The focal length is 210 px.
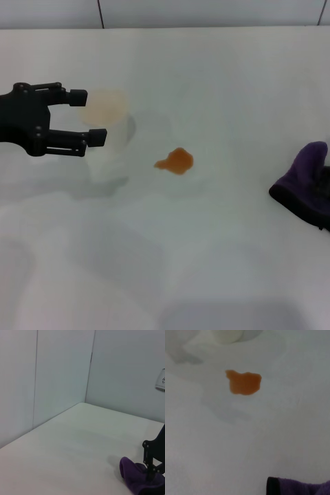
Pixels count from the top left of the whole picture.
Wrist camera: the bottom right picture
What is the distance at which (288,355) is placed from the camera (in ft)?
1.040

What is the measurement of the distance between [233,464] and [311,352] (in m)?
0.206

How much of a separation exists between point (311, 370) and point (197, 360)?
171mm

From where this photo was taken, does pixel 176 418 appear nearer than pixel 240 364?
Yes

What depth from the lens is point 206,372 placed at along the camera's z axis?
31.0cm

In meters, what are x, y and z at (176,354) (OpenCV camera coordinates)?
(-0.111, -0.091, 0.335)

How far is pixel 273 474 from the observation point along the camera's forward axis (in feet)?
0.736

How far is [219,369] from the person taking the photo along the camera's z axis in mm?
312

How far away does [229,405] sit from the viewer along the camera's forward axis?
0.905ft

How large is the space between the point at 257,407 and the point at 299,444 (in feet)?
0.235

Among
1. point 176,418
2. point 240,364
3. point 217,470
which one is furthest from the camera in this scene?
point 240,364

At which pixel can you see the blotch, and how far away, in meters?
(243,382), 0.295 meters

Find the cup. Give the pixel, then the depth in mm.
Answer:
[230, 335], 323 mm

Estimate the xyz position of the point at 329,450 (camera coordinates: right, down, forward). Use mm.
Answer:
(93, 43, 234)

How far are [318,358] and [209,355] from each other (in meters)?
0.166

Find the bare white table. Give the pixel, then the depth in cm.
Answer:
(297,426), 25.2 cm

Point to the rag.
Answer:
(314,486)

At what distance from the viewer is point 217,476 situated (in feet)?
0.749

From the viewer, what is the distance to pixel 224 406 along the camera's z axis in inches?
10.86

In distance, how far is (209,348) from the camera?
337 millimetres

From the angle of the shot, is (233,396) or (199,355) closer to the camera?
(233,396)
